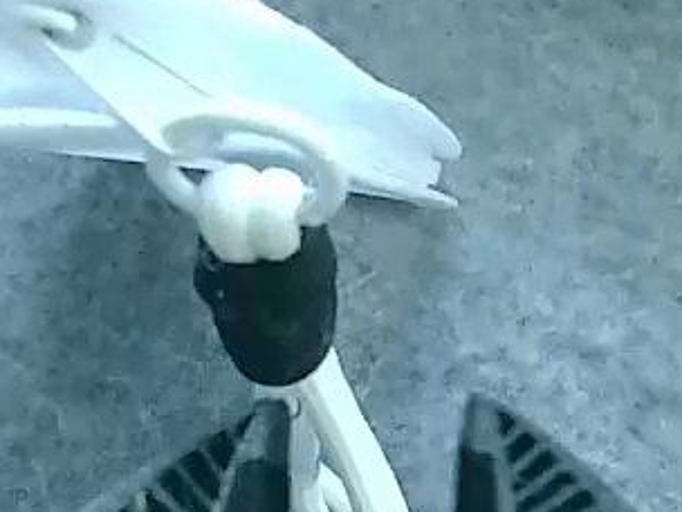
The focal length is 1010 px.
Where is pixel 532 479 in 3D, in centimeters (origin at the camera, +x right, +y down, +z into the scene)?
(2.2, 2.5, 11.5)

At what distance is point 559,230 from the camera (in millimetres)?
300

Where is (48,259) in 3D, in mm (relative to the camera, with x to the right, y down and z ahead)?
(-89, 1, 310)

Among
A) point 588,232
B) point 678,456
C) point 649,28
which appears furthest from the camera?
point 649,28

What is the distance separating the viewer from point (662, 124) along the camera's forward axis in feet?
1.050

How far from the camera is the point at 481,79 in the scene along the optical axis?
33.5 cm

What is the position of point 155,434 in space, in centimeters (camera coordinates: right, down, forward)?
(-5.0, 4.8, 27.6)

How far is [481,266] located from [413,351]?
0.034 metres

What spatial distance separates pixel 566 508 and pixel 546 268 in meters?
0.190

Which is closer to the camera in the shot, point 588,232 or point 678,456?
point 678,456

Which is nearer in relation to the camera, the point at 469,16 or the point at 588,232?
the point at 588,232

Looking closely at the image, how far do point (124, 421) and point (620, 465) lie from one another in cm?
13.3

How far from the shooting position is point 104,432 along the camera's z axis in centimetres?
27.8

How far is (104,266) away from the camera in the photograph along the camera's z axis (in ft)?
1.008

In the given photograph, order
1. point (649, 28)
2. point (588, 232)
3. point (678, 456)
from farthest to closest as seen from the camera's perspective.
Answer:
point (649, 28)
point (588, 232)
point (678, 456)

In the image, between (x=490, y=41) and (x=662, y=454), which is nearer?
(x=662, y=454)

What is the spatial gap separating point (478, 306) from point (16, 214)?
147 mm

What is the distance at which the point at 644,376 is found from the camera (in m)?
0.273

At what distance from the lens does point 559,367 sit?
0.276 m

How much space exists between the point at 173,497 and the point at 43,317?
199 mm

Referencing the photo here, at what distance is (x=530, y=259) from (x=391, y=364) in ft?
0.174

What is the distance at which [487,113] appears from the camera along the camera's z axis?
326 mm

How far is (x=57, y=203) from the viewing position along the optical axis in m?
0.321
